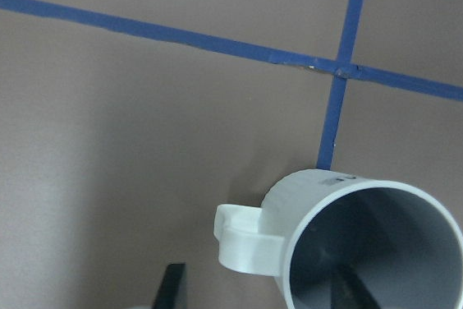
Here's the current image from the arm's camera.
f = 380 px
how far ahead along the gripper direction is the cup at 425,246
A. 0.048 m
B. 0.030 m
B
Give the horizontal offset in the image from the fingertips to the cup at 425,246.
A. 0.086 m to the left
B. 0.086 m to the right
B
